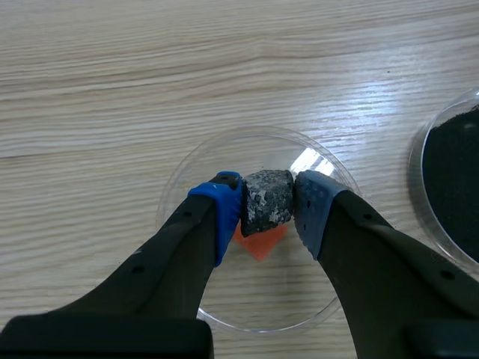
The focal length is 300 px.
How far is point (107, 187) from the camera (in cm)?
14.5
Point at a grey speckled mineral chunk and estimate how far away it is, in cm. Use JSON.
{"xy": [268, 205], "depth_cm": 13.8}
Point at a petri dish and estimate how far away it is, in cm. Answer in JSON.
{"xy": [283, 292], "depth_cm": 13.2}
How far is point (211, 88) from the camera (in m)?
0.153
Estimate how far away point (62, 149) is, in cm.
15.0
